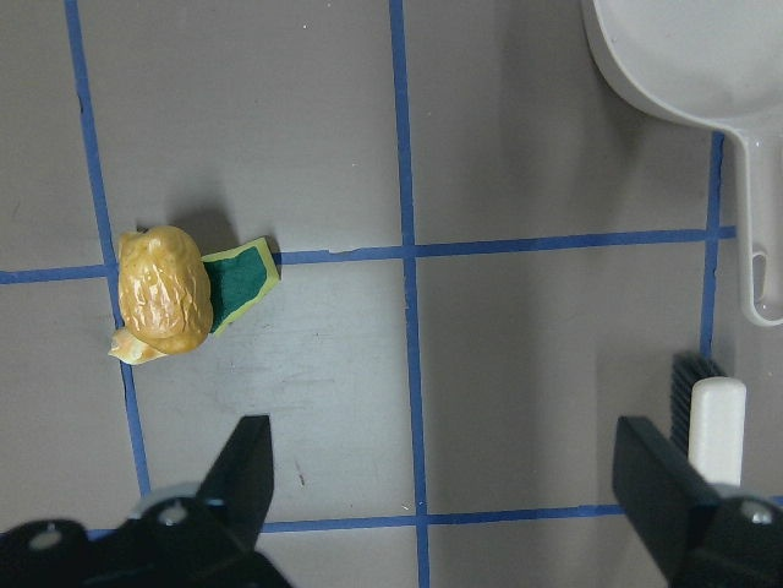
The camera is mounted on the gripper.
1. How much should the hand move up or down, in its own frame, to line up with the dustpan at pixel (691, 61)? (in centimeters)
Move the gripper 15.1 cm up.
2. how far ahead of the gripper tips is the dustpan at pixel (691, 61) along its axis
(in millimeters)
It's 306 mm.
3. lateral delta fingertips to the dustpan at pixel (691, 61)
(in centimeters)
19.7 cm right.
